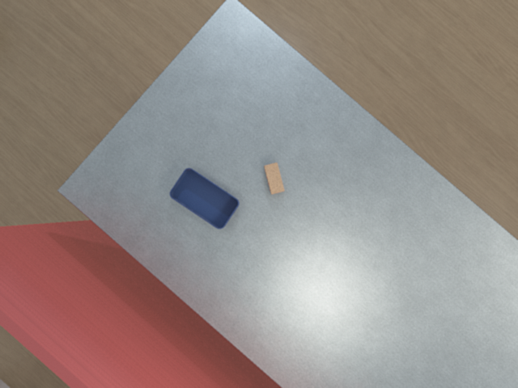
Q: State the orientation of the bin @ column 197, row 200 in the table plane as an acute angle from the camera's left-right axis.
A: 34°
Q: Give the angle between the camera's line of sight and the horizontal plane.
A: 88°
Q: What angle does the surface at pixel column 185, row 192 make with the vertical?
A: 90°
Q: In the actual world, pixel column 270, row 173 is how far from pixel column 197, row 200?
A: 197 millimetres
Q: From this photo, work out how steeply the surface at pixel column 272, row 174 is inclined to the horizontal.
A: 0°
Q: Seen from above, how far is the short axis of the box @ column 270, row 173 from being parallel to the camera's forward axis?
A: 75°
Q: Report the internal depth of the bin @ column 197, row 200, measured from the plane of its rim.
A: 32 millimetres
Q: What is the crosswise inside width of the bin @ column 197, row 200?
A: 84 millimetres
